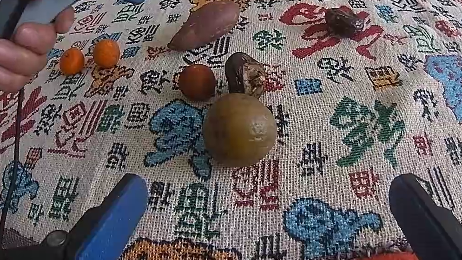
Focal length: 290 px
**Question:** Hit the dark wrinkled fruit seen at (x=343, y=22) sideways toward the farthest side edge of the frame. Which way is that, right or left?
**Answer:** Left.

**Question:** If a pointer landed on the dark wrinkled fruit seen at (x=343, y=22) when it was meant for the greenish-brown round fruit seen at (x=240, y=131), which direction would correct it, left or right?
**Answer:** Left.

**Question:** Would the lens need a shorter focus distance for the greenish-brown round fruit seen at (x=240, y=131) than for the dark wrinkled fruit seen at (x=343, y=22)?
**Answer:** Yes.

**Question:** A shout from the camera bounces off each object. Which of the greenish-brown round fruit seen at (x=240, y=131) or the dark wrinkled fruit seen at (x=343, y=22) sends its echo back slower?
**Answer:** The dark wrinkled fruit.

